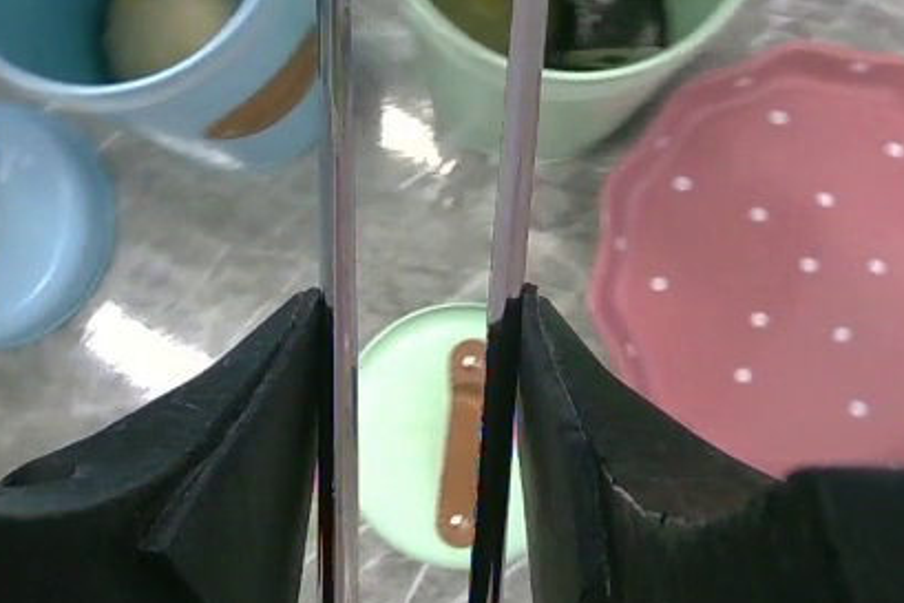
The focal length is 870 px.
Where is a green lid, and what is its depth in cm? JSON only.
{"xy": [405, 392], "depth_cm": 35.3}
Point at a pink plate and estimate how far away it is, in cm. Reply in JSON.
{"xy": [834, 263], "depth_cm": 37.0}
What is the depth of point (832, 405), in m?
0.36
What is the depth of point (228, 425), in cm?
8.9
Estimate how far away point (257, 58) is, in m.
0.26
